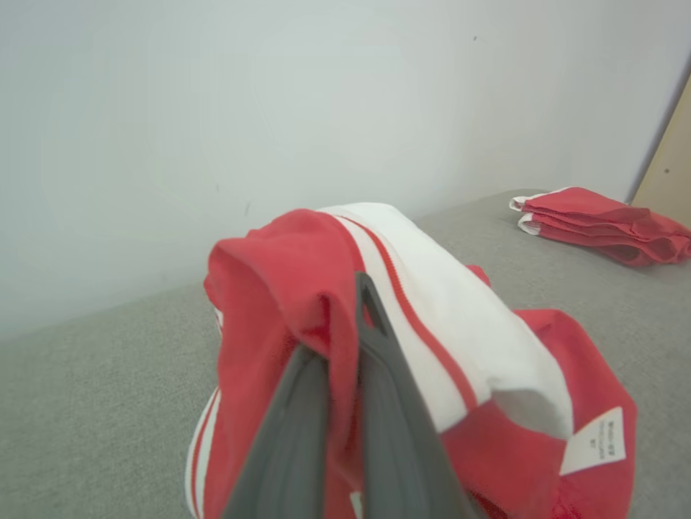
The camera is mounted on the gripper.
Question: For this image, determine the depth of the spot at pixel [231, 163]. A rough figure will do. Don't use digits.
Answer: Forty-four centimetres.

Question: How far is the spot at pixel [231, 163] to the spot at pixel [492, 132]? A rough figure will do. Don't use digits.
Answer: Forty-nine centimetres.

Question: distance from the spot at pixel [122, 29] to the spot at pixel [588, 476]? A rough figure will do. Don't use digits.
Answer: Fifty centimetres.

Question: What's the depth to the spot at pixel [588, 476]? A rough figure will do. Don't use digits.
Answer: Fifteen centimetres.

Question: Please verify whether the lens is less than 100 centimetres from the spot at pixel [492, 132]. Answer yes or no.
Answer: Yes.

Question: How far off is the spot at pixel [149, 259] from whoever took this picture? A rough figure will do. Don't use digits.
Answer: Forty-three centimetres.

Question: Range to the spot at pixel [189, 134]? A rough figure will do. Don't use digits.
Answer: Forty centimetres.

